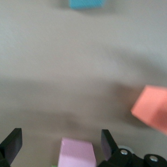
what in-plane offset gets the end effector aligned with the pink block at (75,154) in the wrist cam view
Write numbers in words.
two centimetres right, then six centimetres down
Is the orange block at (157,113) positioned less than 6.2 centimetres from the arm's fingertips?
nope
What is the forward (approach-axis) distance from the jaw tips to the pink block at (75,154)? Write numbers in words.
five centimetres
